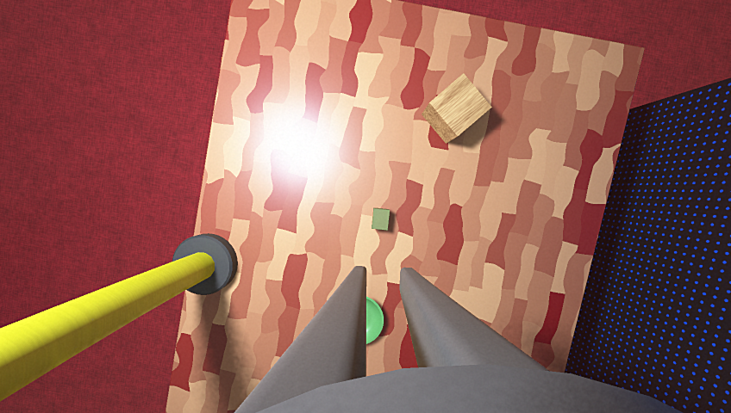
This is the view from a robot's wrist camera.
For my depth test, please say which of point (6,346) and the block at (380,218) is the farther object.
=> block at (380,218)
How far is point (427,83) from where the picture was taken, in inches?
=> 16
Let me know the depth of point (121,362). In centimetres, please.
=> 123
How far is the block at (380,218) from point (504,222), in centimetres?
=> 19
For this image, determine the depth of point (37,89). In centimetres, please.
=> 117
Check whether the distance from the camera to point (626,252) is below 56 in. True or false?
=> true
